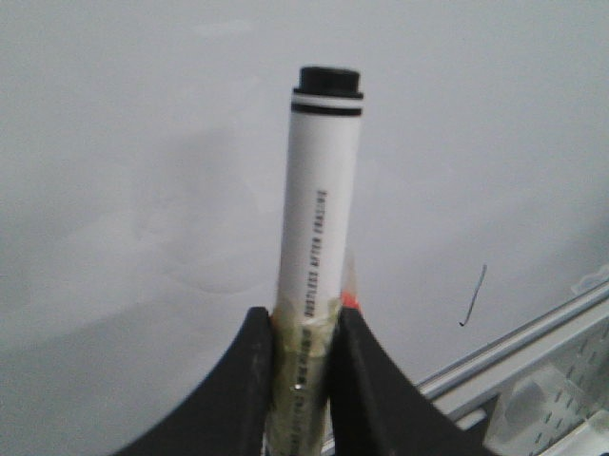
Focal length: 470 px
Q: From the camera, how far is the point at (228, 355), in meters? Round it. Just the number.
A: 0.09
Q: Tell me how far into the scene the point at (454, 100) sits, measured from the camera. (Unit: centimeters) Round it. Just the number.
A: 20
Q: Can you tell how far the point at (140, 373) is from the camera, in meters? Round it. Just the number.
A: 0.19
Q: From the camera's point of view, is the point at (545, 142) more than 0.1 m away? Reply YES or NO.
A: YES
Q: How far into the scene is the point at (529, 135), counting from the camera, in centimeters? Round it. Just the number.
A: 25
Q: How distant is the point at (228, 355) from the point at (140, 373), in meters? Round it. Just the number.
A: 0.12
